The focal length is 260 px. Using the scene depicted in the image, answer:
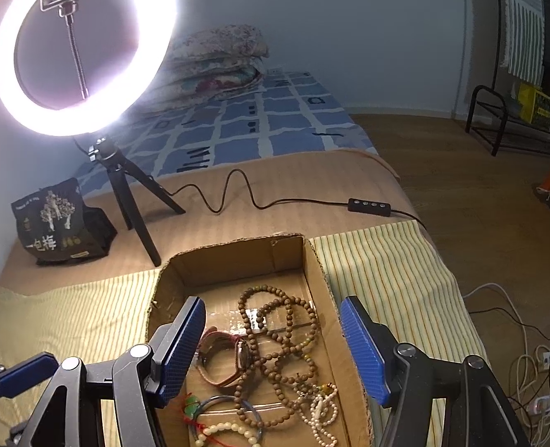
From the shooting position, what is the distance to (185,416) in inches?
7.40

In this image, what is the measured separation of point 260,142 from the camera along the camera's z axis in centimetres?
61.9

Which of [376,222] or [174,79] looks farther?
[174,79]

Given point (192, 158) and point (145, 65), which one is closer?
point (145, 65)

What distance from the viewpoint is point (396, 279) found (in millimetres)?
283

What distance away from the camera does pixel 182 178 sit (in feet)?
1.700

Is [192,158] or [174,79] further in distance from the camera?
[174,79]

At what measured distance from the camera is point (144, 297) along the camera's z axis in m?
0.308

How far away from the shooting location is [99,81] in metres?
0.214

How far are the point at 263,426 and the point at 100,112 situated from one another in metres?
0.388

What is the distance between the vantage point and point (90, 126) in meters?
0.243

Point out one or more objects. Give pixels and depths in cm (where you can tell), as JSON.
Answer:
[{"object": "white pearl strand", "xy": [323, 418]}, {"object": "brown-strap watch", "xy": [224, 356], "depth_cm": 24.1}, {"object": "open cardboard box", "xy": [319, 273], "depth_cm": 24.3}, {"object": "cream bead bracelet", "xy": [228, 446]}, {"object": "black tripod", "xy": [133, 203], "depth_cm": 32.6}, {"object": "clothes rack", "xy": [503, 122]}]

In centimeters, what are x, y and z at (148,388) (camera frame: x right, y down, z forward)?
(-3.9, 5.1, 5.9)

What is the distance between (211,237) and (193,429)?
10.76 inches

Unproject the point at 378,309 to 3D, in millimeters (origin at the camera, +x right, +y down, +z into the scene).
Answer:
(118, 97, 260)

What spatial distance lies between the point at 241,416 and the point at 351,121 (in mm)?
733

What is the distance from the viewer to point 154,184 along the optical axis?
375 millimetres

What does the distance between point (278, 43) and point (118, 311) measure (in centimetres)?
148.1
